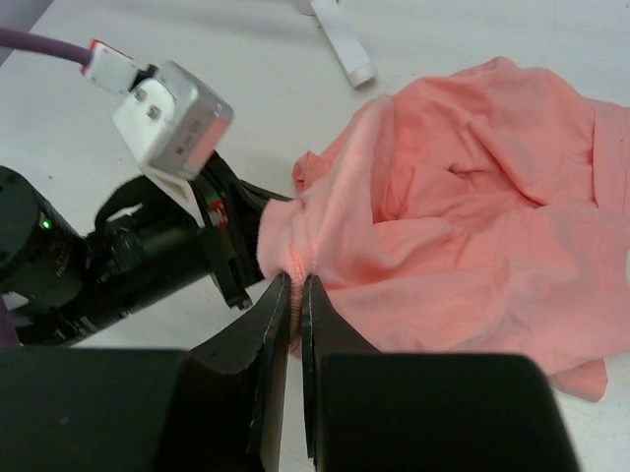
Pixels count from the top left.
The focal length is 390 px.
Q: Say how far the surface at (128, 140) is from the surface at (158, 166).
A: 1.9 centimeters
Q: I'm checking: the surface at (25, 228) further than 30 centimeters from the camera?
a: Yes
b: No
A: b
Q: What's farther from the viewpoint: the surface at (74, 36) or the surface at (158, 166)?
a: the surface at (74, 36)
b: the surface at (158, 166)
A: a
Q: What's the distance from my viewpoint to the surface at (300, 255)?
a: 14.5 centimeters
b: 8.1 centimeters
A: a
